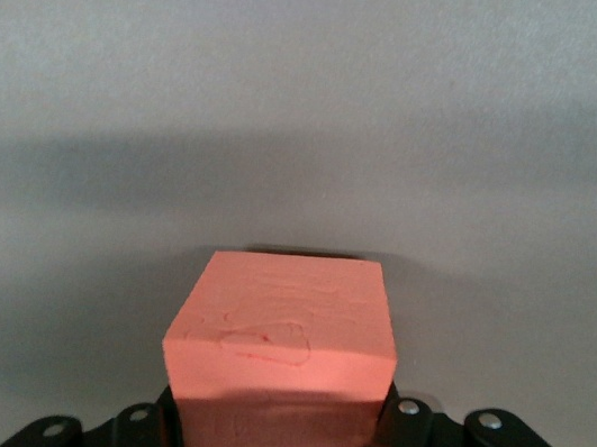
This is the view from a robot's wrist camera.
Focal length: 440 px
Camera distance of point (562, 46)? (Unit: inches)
5.5in.
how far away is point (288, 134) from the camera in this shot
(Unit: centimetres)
15.8cm.
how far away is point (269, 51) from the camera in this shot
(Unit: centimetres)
15.1cm.
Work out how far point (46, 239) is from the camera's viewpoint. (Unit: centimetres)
18.3cm.
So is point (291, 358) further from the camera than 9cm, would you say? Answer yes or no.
Yes.
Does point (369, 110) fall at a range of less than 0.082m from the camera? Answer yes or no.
No.
